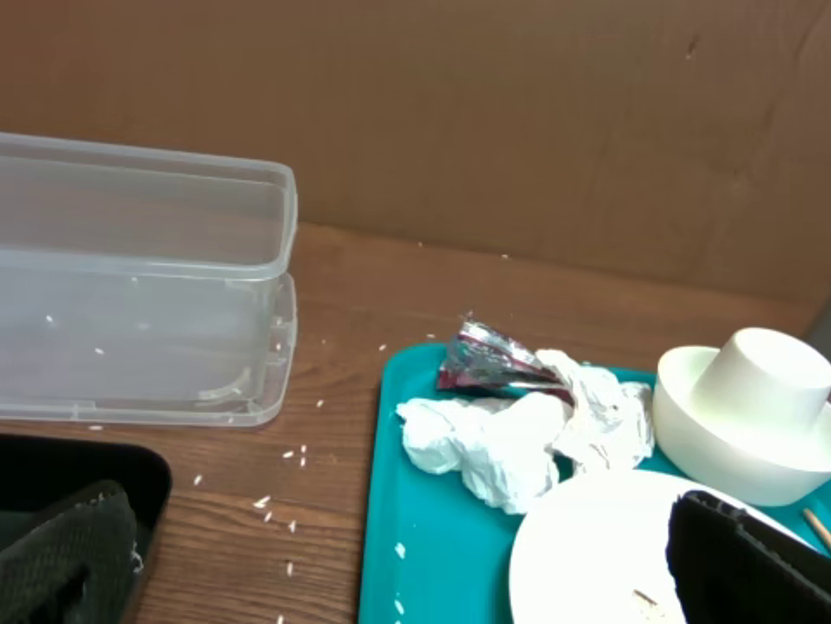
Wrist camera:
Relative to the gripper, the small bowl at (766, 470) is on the right.
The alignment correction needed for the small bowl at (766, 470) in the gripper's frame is 20.3 centimeters right and 14.4 centimeters down.
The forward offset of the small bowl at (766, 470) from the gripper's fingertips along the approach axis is 17.2 centimeters.
